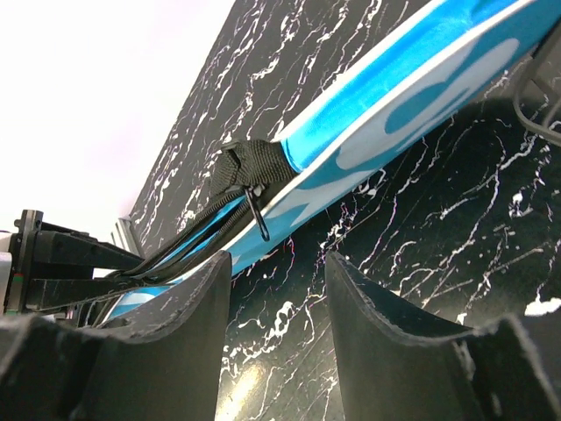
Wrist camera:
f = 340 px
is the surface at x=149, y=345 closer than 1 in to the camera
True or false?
false

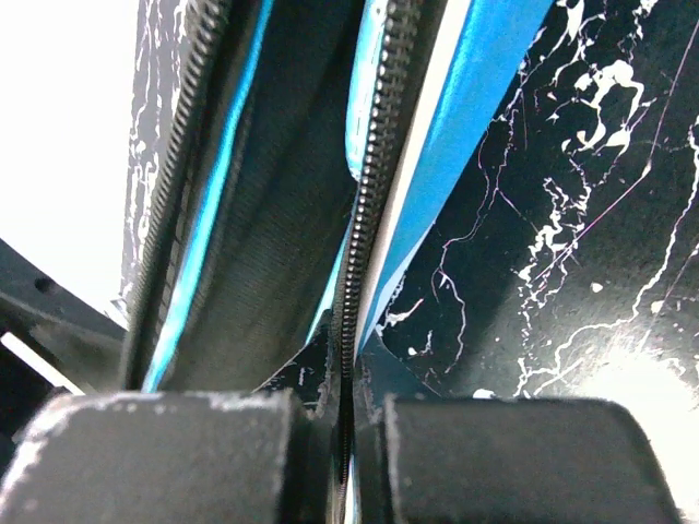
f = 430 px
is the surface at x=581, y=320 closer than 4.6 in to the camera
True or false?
false

